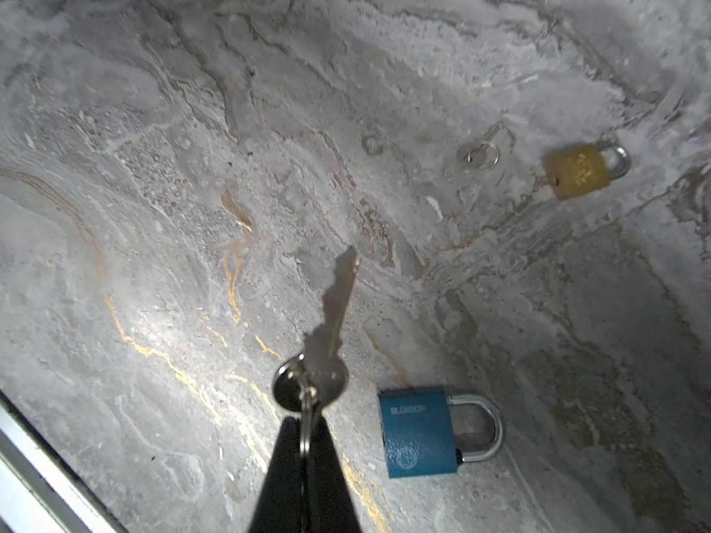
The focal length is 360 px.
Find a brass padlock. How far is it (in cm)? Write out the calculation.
Position in the image: (578, 171)
Edge pixels: (547, 177), (630, 155)
Size in the image = √((630 - 547)² + (177 - 155)²) = 86 px
Real size ≈ 4.9 cm
Depth = focal length × real size / size in the image = 360 × 4.9 / 86 = 20.5 cm
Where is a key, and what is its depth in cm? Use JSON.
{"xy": [336, 309], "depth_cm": 20.7}
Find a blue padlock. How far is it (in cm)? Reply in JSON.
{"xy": [419, 431], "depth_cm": 18.1}
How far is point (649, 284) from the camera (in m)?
0.195
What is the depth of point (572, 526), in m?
0.182
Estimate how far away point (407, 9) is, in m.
0.231
